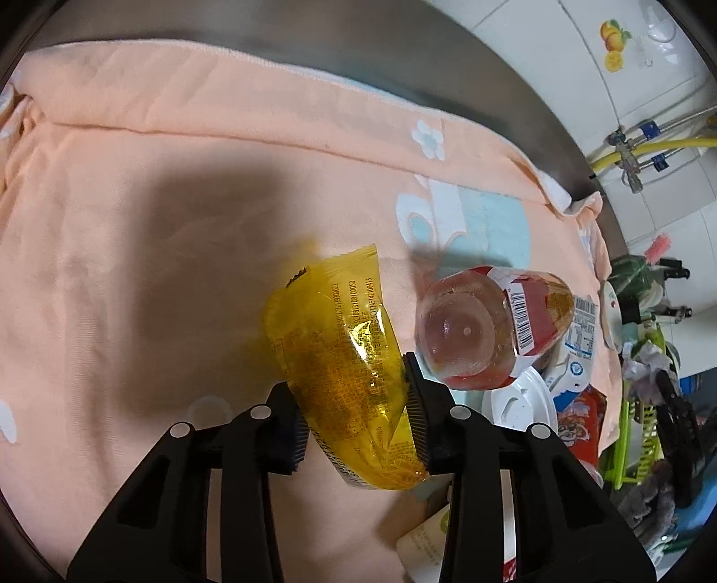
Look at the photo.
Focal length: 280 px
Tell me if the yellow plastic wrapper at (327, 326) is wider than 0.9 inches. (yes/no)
yes

